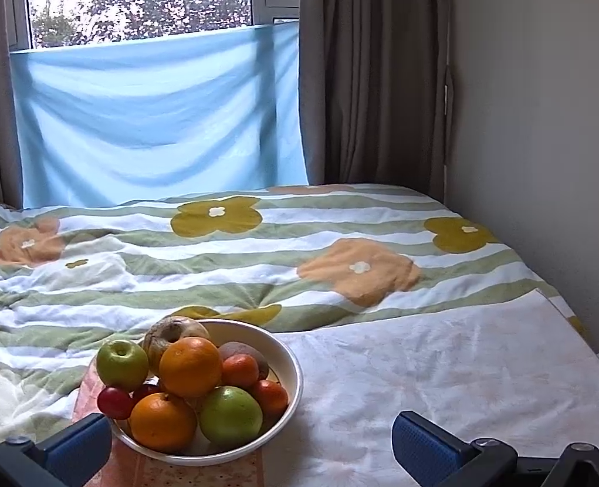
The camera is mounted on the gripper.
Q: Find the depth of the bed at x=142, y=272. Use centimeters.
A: 101.7 centimetres
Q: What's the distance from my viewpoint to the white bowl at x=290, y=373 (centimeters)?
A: 42.6 centimetres
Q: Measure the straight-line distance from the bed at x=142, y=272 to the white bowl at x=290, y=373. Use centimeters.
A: 70.2 centimetres
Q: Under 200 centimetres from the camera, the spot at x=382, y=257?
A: yes
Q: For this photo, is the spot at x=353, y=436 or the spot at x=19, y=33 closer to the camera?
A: the spot at x=353, y=436
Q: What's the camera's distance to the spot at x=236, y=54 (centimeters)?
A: 155.9 centimetres
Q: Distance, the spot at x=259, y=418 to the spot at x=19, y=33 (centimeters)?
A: 168.4 centimetres
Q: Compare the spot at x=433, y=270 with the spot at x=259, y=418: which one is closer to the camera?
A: the spot at x=259, y=418
